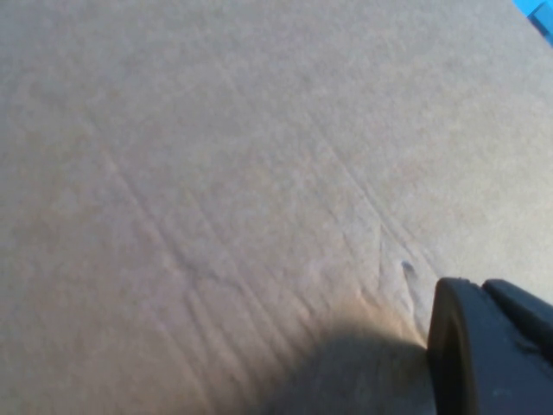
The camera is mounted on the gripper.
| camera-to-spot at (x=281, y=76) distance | 20 cm |
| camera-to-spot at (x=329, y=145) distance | 19 cm |
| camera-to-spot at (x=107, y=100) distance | 16 cm |
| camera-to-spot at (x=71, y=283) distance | 13 cm |
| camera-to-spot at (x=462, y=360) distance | 9 cm |
